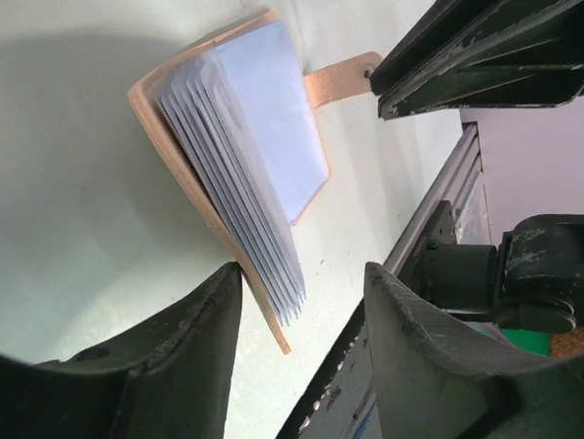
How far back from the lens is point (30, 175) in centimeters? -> 13.3 cm
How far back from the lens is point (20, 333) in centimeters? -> 13.0 cm
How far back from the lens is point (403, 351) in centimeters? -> 8.6 cm
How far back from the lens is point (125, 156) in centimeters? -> 15.9 cm
